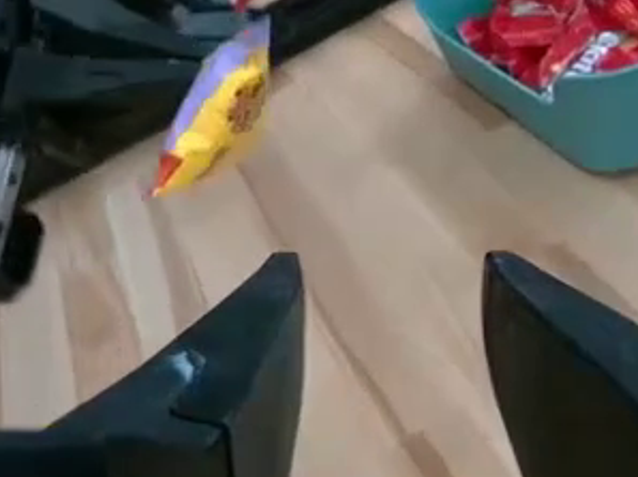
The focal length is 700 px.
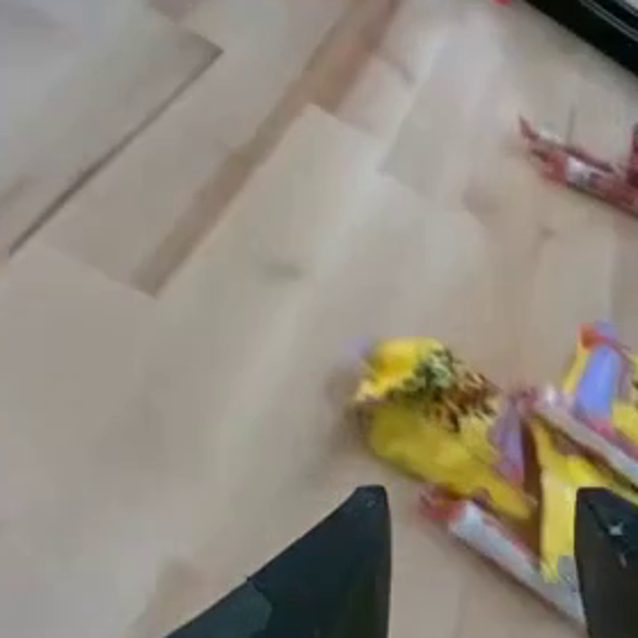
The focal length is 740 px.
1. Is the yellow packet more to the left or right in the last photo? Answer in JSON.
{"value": "right"}
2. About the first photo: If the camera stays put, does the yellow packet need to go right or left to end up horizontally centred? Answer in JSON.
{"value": "right"}
